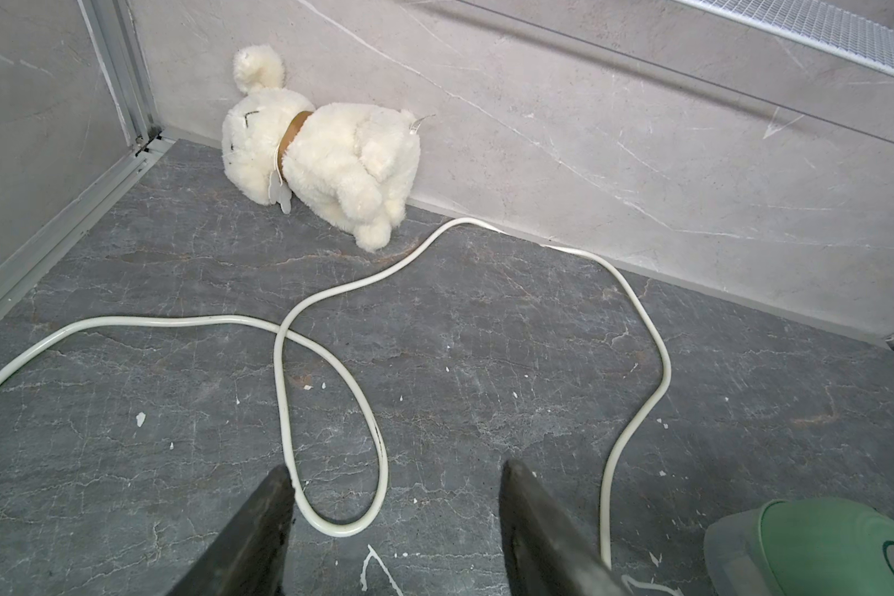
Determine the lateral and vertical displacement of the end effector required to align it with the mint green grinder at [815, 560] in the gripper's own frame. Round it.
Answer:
0.28 m right, 0.18 m down
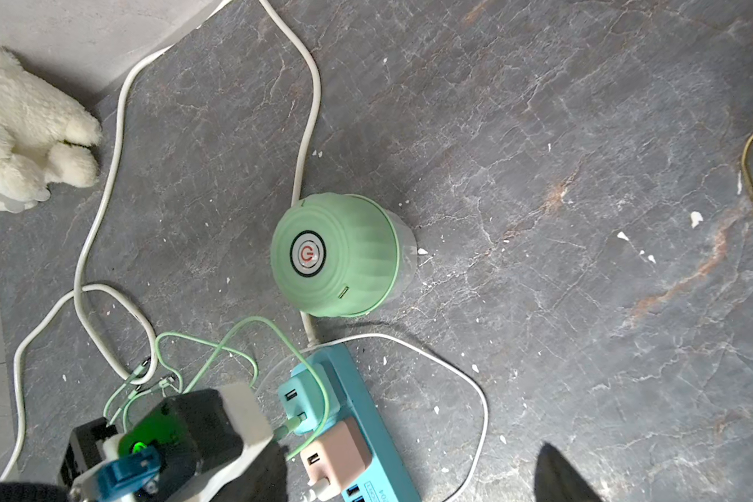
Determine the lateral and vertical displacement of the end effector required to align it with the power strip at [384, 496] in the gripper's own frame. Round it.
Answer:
0.03 m left, 0.22 m down
